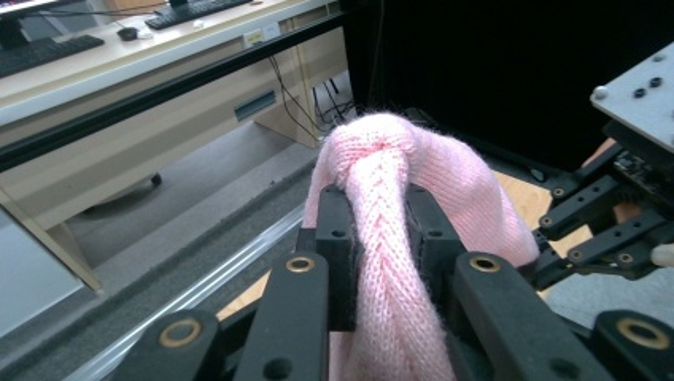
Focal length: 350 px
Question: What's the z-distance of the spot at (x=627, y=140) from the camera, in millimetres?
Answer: about 168 millimetres

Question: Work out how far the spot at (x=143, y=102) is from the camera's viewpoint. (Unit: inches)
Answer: about 33.8 inches

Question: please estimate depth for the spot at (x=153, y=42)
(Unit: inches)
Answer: about 45.7 inches

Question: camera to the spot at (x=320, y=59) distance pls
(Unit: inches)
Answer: about 65.4 inches

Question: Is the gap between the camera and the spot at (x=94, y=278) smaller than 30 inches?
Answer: nope

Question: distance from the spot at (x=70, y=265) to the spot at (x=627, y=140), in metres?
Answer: about 1.513 metres

